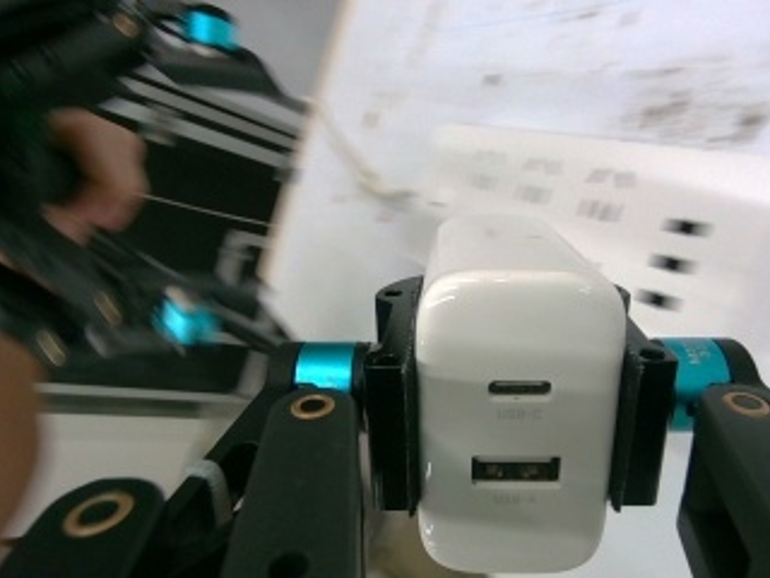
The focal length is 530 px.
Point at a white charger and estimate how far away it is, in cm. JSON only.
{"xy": [523, 316], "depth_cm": 7.6}
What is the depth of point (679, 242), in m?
0.19
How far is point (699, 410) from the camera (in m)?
0.07
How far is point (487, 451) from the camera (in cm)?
8.2
